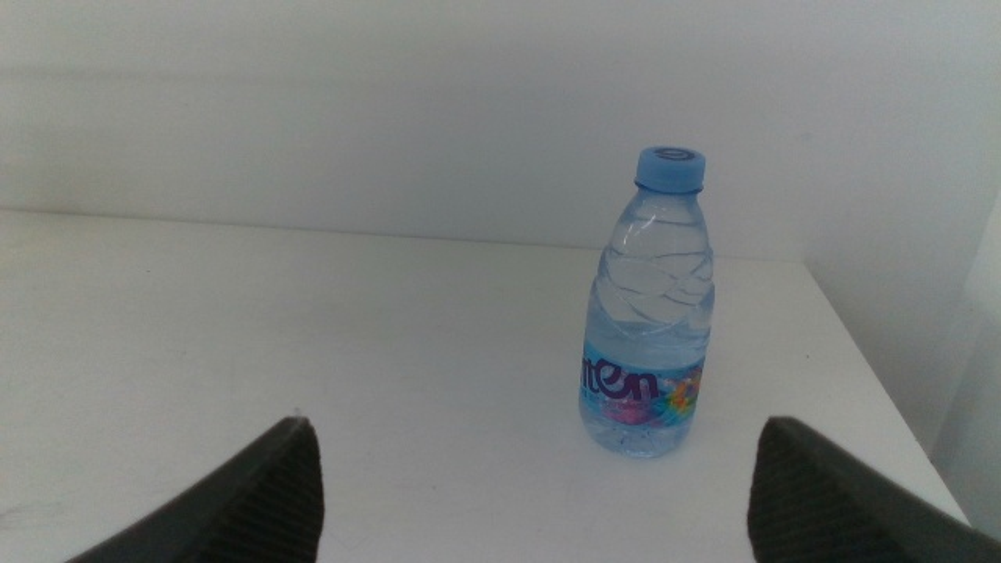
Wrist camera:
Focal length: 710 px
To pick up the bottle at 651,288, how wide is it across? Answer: The breadth of the bottle at 651,288 is about 6.2 cm.
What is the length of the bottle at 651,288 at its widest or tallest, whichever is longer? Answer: The actual length of the bottle at 651,288 is close to 16.5 cm.
